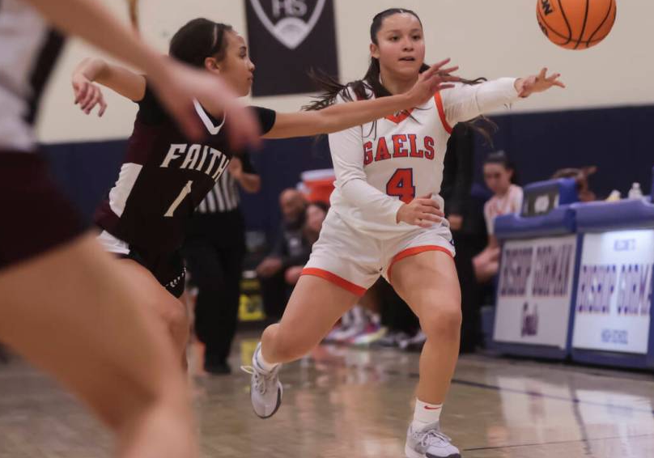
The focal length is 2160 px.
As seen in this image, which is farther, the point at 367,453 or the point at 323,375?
the point at 323,375

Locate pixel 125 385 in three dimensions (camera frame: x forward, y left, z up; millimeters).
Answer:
(3396, 317, -246)

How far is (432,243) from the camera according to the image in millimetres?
8396

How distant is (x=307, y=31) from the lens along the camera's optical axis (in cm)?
2596

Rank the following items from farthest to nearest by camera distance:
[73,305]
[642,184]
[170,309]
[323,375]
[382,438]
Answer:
[642,184] > [323,375] > [382,438] > [170,309] > [73,305]

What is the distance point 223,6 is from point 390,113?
1984cm

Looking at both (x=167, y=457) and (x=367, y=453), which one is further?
(x=367, y=453)

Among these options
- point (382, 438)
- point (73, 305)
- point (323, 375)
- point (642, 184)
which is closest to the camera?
point (73, 305)

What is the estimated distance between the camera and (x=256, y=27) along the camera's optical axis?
84.3 ft

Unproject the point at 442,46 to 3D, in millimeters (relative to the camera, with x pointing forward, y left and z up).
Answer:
(26526, -1418, 2244)

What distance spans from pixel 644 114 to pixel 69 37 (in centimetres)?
2284

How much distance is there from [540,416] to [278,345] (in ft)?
6.60

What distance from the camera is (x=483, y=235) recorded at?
61.5 ft

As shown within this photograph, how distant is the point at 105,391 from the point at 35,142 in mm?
407

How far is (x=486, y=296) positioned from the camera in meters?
18.8

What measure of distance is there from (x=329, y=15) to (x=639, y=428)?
56.7 ft

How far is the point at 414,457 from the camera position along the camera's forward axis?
8.18 metres

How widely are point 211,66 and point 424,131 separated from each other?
3.08 feet

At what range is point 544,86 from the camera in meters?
7.96

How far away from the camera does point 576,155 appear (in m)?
26.1

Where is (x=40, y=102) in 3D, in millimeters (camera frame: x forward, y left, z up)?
(3471, 461, 204)

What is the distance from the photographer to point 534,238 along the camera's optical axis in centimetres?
1607

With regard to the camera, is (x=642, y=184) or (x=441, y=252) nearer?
(x=441, y=252)
